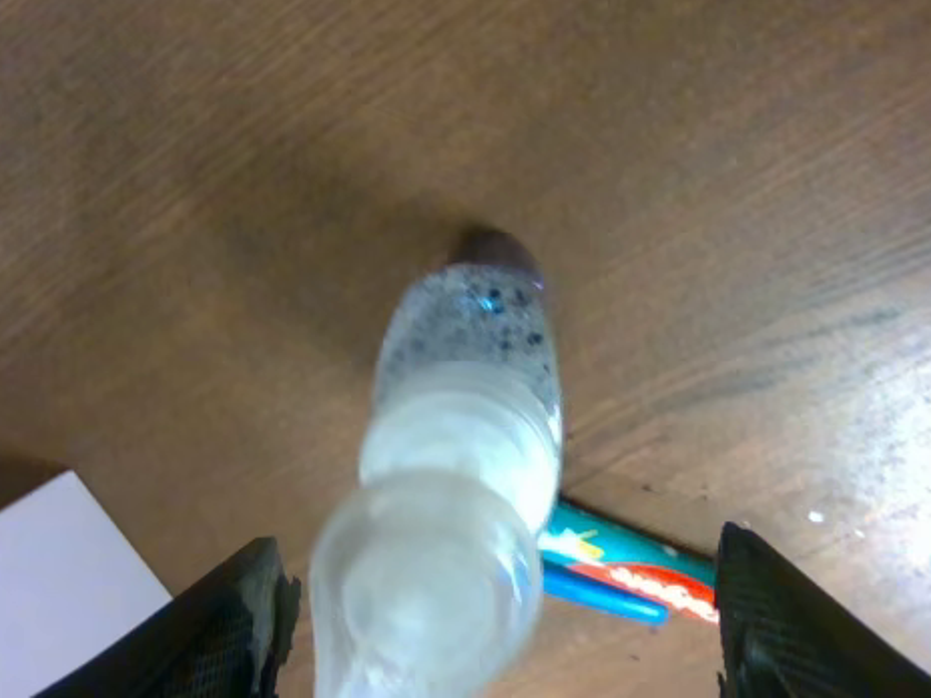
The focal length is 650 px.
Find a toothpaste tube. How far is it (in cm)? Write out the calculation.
Location: (588, 544)
Edges: (624, 588), (645, 536)
Apparent size = √((645 - 624)² + (588 - 536)²) = 56 px
Physical size ≈ 2.2 cm
Depth = focal length · physical size / apparent size = 650 · 2.2 / 56 = 25.5 cm
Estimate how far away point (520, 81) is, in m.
0.236
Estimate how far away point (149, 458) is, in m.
0.282
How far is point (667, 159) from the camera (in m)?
0.237
